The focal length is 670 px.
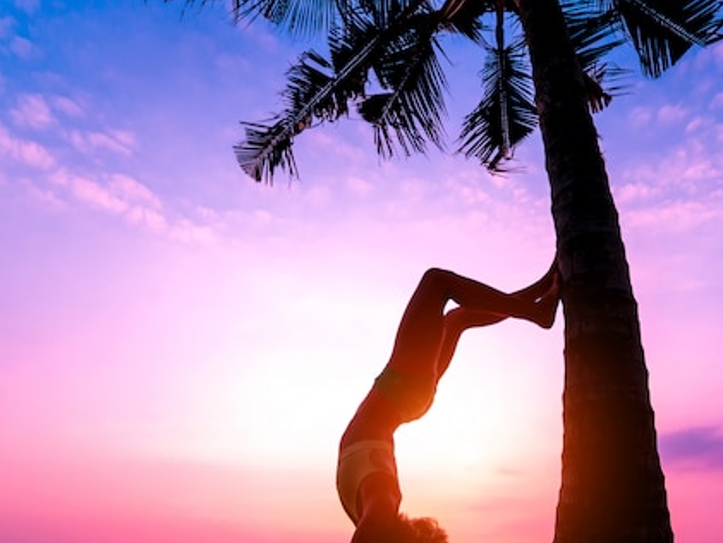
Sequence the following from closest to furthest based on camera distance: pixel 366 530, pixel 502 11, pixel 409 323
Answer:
pixel 366 530, pixel 409 323, pixel 502 11

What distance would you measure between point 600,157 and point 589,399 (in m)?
1.90

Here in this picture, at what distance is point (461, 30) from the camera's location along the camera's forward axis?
9.31 m

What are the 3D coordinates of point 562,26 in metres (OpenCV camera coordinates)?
(1.72, -2.07, 5.74)

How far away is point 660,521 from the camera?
3703 millimetres

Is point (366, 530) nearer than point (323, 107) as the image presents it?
Yes

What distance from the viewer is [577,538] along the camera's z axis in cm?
375

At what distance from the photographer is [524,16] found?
5.90m

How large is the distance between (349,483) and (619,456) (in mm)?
1697

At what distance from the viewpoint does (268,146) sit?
917 centimetres

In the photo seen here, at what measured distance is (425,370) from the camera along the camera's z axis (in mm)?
4679

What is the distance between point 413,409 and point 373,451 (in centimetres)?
50

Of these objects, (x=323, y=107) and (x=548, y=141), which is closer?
(x=548, y=141)

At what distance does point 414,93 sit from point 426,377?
5.67 metres

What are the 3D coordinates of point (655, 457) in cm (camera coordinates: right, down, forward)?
(179, 113, 389)

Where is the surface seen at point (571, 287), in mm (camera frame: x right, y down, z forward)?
(1435, 113, 4495)

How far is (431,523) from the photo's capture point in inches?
158

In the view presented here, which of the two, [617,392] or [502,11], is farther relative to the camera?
[502,11]

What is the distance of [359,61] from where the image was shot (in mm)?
8967

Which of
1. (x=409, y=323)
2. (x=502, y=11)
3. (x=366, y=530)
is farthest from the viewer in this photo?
(x=502, y=11)

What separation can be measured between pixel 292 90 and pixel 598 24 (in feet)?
12.9

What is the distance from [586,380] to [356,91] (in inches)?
245

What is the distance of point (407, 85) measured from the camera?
9347 mm
